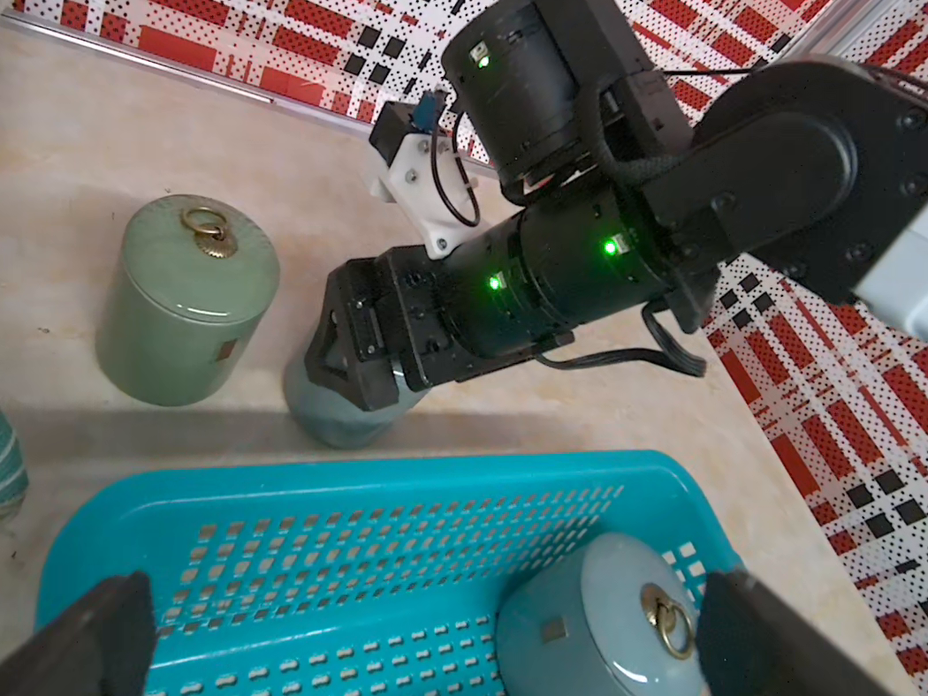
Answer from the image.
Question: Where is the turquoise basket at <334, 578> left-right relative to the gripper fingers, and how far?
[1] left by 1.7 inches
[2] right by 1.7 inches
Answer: [1] left by 1.7 inches

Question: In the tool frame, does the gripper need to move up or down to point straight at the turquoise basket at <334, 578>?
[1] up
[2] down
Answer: [2] down

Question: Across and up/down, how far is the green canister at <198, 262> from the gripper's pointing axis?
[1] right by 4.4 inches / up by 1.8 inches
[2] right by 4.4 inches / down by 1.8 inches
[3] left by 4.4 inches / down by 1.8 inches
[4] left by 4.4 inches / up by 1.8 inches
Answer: [3] left by 4.4 inches / down by 1.8 inches

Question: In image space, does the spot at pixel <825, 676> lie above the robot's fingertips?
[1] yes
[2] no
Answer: [2] no

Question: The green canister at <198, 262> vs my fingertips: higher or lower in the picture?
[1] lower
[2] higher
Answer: [2] higher

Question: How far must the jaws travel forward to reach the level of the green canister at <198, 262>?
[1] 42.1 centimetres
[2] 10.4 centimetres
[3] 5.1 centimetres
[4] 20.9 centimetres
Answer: [4] 20.9 centimetres

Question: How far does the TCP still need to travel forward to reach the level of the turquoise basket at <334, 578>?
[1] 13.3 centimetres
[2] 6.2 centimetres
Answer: [1] 13.3 centimetres

